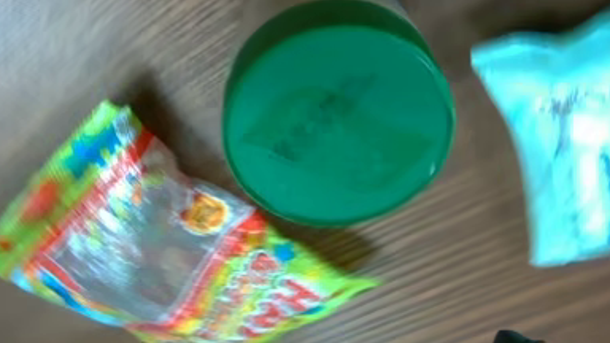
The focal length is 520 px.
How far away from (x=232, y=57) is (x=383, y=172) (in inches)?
4.14

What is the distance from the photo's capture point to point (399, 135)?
143 mm

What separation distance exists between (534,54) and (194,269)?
17.9 cm

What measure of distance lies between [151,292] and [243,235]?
56 mm

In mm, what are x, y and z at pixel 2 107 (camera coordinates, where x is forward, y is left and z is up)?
(230, 145, 31)

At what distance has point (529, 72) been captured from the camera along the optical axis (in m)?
0.209

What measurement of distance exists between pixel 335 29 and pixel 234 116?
3.7cm

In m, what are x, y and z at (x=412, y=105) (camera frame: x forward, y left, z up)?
(0.139, -0.027, 0.017)

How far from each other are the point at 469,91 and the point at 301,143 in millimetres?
121

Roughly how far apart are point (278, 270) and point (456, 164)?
3.98 inches

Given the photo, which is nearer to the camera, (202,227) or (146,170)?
(146,170)

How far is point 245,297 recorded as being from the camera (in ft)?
0.881

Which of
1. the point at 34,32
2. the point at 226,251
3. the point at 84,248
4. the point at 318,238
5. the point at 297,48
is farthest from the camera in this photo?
the point at 318,238

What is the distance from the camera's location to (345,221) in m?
0.158

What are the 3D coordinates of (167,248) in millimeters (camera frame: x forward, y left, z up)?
(248, 68, -38)

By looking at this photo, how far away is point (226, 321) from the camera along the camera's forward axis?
0.274 meters

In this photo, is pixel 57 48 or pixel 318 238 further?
pixel 318 238

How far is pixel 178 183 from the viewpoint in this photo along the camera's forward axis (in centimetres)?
23.0

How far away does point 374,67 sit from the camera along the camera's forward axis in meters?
0.133

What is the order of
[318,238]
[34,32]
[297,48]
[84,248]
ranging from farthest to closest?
[318,238] → [84,248] → [34,32] → [297,48]

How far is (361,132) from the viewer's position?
143 mm

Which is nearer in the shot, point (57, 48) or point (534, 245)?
point (57, 48)

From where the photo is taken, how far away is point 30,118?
23.4 cm
